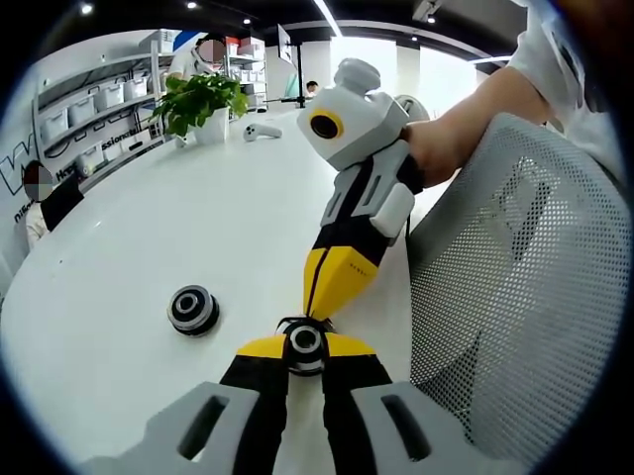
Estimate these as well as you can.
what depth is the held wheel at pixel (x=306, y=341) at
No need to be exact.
128 millimetres, roughly.

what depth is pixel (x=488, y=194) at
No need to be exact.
141 millimetres, roughly.

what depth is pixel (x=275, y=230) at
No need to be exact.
239 millimetres, roughly.

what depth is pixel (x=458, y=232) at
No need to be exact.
173 millimetres, roughly.

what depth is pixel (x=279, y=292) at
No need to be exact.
173 millimetres, roughly.

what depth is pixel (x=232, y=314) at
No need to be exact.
155 millimetres, roughly.

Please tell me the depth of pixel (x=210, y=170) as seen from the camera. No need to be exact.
About 417 millimetres.

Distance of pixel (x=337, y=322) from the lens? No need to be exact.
Its depth is about 152 millimetres.

